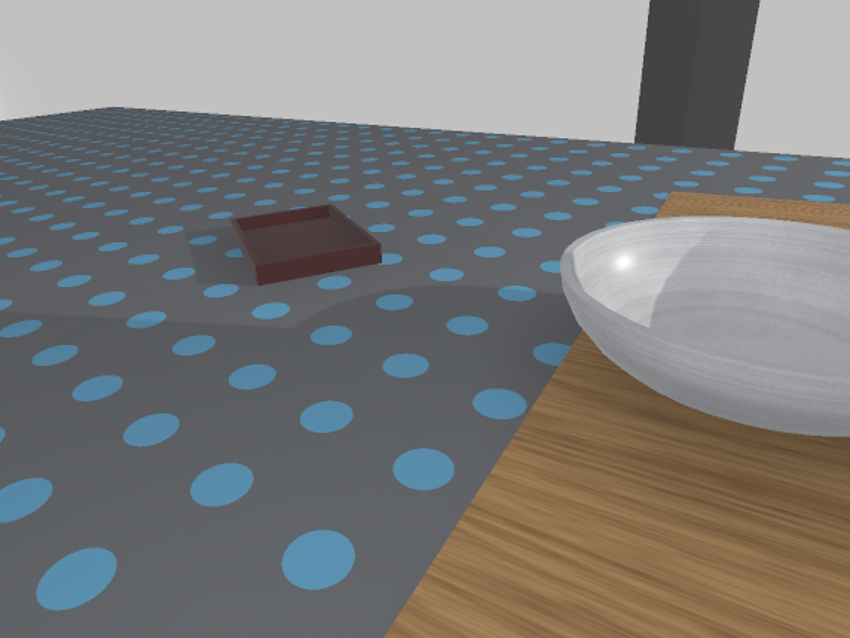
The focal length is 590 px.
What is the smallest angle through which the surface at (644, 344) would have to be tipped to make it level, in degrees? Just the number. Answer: 80
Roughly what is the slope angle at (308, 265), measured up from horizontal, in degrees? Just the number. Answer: 89
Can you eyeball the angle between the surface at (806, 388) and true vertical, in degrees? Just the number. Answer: 10
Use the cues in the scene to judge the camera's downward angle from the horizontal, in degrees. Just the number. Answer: 26
